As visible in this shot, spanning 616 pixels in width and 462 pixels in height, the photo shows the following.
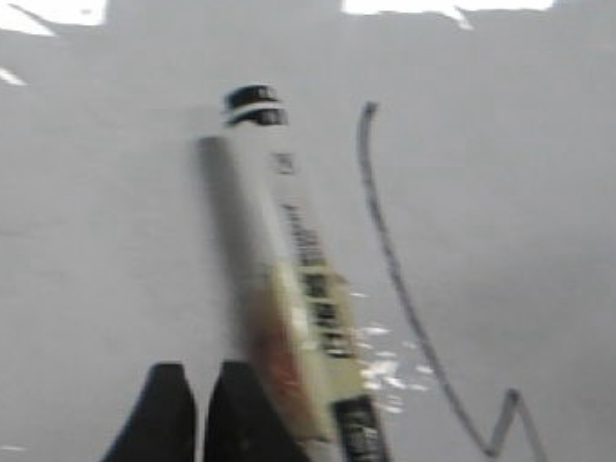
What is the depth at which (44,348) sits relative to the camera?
7.92 inches

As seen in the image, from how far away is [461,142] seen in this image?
0.301 meters

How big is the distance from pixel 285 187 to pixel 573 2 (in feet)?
0.626

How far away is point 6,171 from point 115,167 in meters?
0.028

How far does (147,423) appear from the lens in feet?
0.310

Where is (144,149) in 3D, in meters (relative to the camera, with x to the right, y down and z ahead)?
(-0.042, -0.021, 0.228)

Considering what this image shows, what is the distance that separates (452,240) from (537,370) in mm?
50

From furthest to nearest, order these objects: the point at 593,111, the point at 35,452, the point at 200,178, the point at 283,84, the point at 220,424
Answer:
the point at 593,111 > the point at 283,84 > the point at 200,178 > the point at 35,452 > the point at 220,424

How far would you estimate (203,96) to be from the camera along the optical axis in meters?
0.243

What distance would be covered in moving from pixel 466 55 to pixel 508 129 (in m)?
0.029

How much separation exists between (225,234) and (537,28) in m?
0.169

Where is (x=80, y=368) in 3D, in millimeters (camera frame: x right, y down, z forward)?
(-53, 32, 205)

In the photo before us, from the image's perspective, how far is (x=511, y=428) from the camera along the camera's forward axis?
284 millimetres

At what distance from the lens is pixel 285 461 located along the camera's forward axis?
9.0 cm

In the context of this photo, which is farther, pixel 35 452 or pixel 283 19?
pixel 283 19

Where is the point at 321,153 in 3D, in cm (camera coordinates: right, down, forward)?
(0.4, -2.3, 26.3)

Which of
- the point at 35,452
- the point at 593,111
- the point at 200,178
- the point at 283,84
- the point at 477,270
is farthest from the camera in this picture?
the point at 593,111

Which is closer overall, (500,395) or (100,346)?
(100,346)

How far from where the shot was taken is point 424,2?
30.7 centimetres

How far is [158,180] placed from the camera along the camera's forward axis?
0.228 m

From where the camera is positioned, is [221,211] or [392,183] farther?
[392,183]

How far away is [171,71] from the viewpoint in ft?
0.780

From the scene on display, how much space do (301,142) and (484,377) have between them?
0.091 metres
